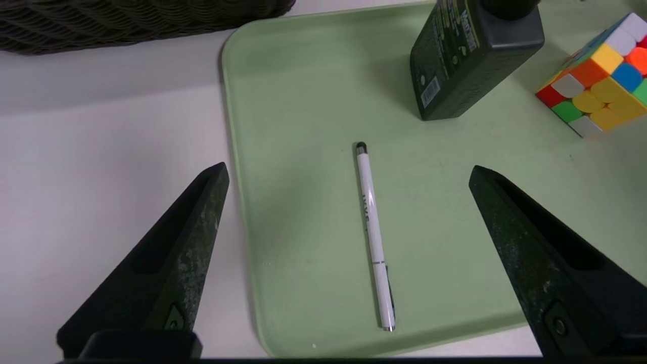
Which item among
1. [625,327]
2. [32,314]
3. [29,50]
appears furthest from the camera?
[29,50]

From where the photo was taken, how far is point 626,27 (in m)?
0.230

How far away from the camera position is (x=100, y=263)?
9.20 inches

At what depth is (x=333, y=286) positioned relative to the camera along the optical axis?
9.35 inches

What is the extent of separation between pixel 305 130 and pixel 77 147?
0.582ft

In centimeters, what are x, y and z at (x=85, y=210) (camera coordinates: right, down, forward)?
(-17.8, 2.0, 24.1)

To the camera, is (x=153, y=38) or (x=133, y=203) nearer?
(x=133, y=203)

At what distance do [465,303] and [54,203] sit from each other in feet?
1.034

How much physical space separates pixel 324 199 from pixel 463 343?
0.478 ft

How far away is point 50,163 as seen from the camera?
0.247 metres

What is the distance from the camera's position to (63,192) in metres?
0.243

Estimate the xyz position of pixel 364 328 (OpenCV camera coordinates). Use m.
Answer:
(0.030, 0.103, 0.232)

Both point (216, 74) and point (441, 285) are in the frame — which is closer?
point (441, 285)

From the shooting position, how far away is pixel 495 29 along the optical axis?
170 millimetres

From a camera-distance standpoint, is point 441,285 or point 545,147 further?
point 545,147

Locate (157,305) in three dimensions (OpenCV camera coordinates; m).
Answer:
(-0.034, 0.025, 0.066)

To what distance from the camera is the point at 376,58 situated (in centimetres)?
27.8

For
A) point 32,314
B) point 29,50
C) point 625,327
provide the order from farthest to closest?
point 29,50
point 32,314
point 625,327

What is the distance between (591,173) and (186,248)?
31.8 centimetres

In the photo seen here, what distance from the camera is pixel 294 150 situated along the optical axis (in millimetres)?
257

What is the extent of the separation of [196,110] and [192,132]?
1.8 cm

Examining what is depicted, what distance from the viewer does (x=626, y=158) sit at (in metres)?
0.271

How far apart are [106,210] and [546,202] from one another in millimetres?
342
